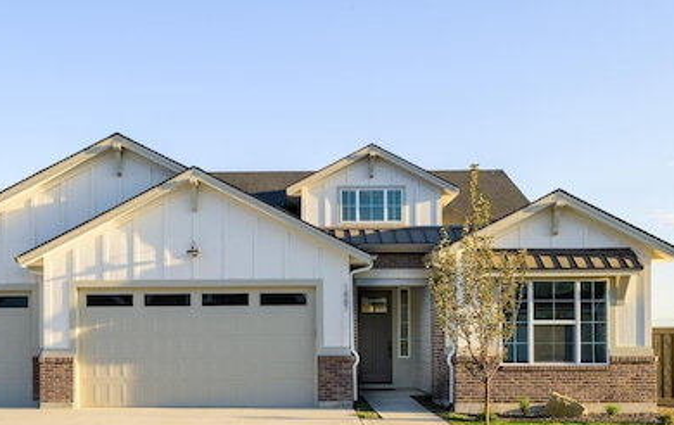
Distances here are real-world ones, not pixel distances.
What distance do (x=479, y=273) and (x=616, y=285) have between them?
615 centimetres

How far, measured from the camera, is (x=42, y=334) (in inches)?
667

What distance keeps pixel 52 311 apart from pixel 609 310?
11.5 meters

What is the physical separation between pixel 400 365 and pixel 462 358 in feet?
12.1

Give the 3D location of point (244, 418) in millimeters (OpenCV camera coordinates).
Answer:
(-1730, 3864, 15345)

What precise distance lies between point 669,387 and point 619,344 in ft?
6.33

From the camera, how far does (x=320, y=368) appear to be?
16951mm

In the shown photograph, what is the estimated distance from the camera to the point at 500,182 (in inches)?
931

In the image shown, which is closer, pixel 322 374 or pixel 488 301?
pixel 488 301

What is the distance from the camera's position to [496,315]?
12.2 m

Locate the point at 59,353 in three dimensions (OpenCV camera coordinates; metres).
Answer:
(-5.69, 2.89, 16.75)

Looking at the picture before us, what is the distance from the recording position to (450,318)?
12408 mm

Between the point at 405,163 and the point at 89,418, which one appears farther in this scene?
the point at 405,163

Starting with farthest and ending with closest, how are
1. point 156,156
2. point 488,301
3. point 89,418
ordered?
point 156,156, point 89,418, point 488,301

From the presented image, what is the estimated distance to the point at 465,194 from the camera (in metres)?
22.1

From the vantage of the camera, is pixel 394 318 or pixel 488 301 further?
pixel 394 318

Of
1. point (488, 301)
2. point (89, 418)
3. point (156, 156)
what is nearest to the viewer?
point (488, 301)

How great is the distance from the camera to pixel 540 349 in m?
17.1

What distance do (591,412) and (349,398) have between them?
16.2ft

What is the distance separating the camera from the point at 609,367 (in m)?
17.0

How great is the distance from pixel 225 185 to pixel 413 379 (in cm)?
696

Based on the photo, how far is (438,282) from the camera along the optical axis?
42.7 ft

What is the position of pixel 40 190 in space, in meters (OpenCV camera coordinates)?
(-6.69, -0.49, 18.46)
